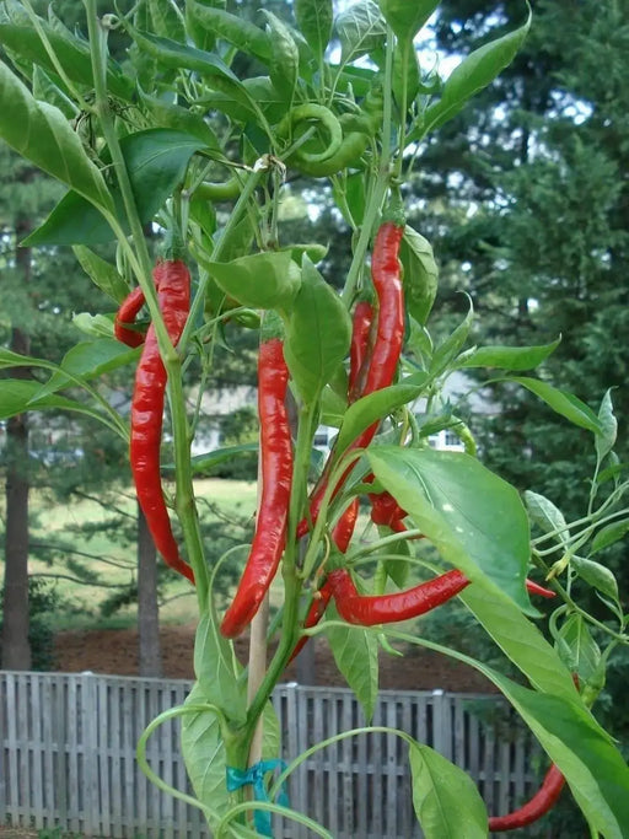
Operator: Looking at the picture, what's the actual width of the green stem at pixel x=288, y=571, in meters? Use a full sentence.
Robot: The real-world width of the green stem at pixel x=288, y=571 is close to 0.007 m.
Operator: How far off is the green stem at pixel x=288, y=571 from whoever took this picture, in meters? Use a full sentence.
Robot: The green stem at pixel x=288, y=571 appears at a camera distance of 0.643 m.
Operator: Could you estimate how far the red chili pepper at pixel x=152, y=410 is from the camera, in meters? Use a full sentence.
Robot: The distance from the camera to the red chili pepper at pixel x=152, y=410 comes out to 0.654 m.
